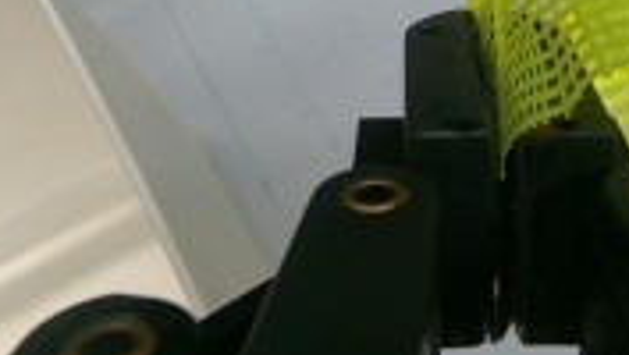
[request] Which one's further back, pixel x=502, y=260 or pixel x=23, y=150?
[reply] That would be pixel x=23, y=150.
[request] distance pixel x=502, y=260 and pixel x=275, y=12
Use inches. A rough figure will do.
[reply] About 9 inches apart.
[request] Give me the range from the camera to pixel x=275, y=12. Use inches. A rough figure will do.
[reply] 12 inches, roughly.
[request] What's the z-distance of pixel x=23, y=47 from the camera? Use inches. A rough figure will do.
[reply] About 9 inches from the camera.
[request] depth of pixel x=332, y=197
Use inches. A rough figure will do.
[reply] Estimated at 3 inches.
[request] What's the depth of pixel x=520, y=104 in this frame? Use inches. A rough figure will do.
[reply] Looks like 4 inches.
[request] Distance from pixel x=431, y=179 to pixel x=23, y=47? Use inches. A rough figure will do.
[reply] They're about 7 inches apart.
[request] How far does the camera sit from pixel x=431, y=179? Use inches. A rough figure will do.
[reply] Roughly 3 inches.
